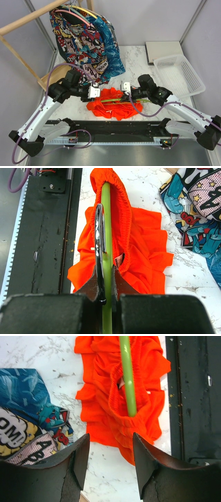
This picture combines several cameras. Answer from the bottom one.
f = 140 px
**Find the distance between the shorts @ column 103, row 405 and the camera.
[A] 53.0 centimeters
[B] 19.8 centimeters
[C] 32.4 centimeters
[D] 12.1 centimeters**
C

**Is it the case that the surface at column 6, row 366 is closer to the camera than the surface at column 85, row 424?
[A] No
[B] Yes**
A

**Let me know the depth of the surface at column 208, row 437.
[A] 57.5 centimeters
[B] 31.4 centimeters
[C] 17.1 centimeters
[D] 9.4 centimeters**
B

**Estimate the distance from the camera to the surface at column 7, row 452.
[A] 28.9 centimeters
[B] 43.2 centimeters
[C] 64.4 centimeters**
A

**Give the 3D distance separating the shorts @ column 103, row 405 and the surface at column 34, row 377.
[A] 15.7 centimeters
[B] 25.9 centimeters**
B

**From this vantage point, how far off is the surface at column 159, row 448?
[A] 34.9 centimeters
[B] 19.5 centimeters**
A

**depth of the surface at column 80, row 408
[A] 9.1 centimeters
[B] 40.8 centimeters
[C] 19.3 centimeters**
B

**How far are the surface at column 80, row 408 and the surface at column 208, row 437 from each other?
[A] 34.5 centimeters
[B] 50.7 centimeters**
A

